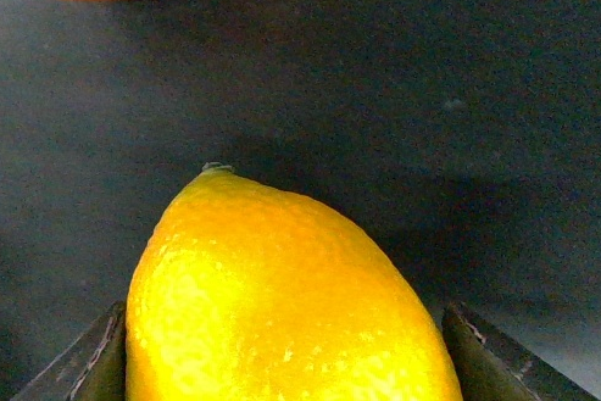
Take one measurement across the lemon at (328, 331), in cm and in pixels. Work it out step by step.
Real size ≈ 5.4 cm
Edge pixels: (127, 331), (437, 331)
Size in pixels = 437 - 127 = 310 px
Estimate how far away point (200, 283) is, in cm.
7.8
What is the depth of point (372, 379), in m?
0.071
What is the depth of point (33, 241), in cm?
14.4
